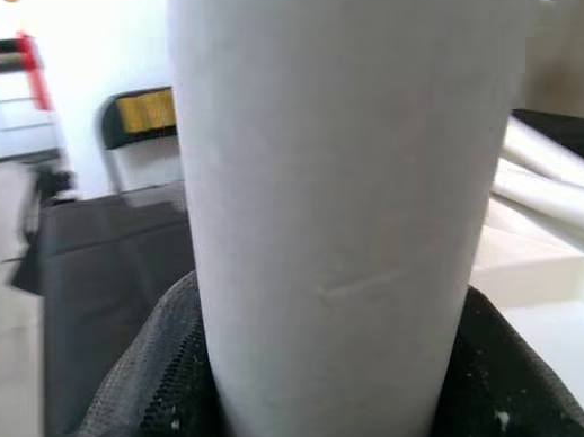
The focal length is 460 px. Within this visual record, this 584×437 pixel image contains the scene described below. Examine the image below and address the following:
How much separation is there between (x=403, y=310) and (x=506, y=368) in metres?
0.019

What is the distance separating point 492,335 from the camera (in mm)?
65

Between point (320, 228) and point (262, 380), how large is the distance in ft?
0.071

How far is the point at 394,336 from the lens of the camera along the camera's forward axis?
0.055 m

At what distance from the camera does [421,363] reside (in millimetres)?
58

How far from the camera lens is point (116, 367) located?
6.2 centimetres

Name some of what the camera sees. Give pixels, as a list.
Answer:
- leg (341, 189)
- dark chair (143, 113)

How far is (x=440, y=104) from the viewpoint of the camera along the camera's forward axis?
2.16 inches

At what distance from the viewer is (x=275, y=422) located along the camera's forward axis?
60mm

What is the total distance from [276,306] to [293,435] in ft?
0.065

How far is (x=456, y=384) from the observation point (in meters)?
0.064

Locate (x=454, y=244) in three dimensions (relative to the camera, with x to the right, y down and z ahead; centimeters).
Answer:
(1.9, 0.3, 5.5)

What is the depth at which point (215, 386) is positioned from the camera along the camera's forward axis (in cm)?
6.3

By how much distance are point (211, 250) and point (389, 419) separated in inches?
1.27

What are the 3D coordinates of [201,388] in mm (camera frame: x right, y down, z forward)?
(-12, 22, 60)
